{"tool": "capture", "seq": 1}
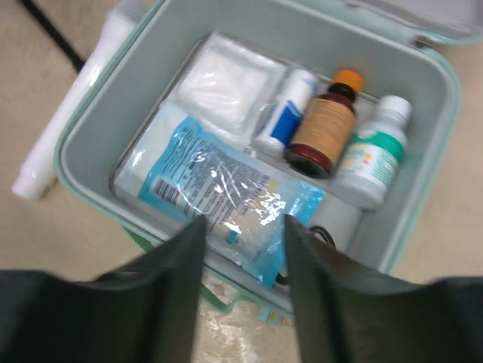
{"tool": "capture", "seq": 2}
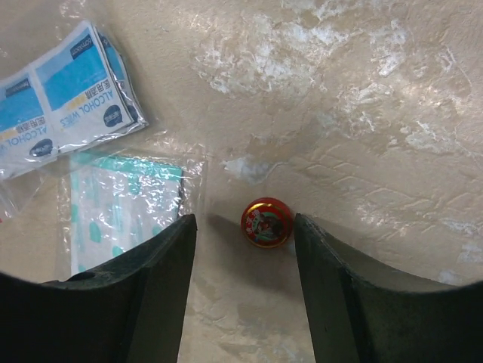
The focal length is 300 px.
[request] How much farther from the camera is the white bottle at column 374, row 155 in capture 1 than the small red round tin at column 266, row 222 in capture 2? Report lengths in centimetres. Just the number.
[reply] 9.3
